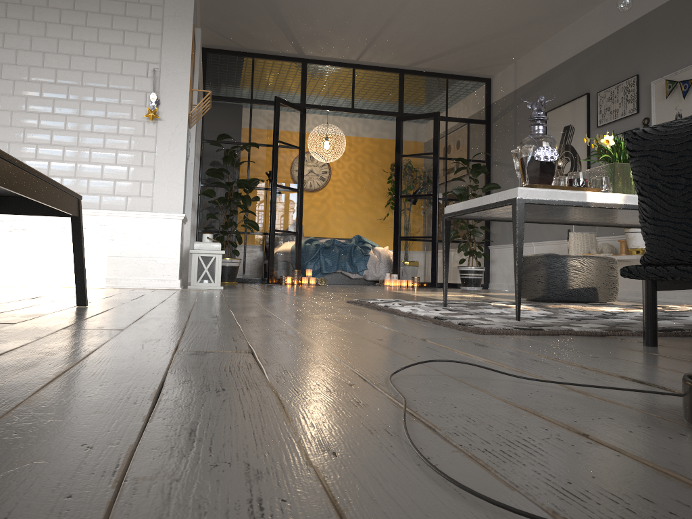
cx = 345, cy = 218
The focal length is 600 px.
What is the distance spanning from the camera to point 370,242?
29.0 feet

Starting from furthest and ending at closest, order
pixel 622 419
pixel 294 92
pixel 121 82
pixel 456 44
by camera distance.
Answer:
pixel 294 92 → pixel 456 44 → pixel 121 82 → pixel 622 419

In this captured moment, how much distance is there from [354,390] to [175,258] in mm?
4072

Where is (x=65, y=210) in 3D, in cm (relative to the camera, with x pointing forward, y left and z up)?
(221, 103, 3)

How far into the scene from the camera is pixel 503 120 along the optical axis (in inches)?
321

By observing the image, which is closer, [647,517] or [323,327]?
[647,517]

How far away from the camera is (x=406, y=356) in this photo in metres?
1.28

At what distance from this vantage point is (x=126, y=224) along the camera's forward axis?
466 centimetres

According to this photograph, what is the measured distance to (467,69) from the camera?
8.21 m

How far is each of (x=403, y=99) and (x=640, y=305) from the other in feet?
17.2

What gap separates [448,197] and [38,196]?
22.5 ft

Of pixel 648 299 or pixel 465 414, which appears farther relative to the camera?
pixel 648 299

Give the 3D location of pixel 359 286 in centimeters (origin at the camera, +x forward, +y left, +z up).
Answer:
(739, -17, -84)

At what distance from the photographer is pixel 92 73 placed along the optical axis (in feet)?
15.3

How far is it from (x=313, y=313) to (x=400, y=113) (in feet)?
20.0

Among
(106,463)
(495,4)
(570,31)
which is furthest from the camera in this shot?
(570,31)

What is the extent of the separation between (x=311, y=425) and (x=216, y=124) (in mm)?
7298

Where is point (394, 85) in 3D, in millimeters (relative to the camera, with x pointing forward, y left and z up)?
(8232, -675, 1833)

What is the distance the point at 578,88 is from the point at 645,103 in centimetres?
112

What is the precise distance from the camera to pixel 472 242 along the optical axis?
27.2ft

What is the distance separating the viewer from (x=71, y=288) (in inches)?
168

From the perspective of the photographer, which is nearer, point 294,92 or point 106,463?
point 106,463

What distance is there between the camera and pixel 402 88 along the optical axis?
324 inches
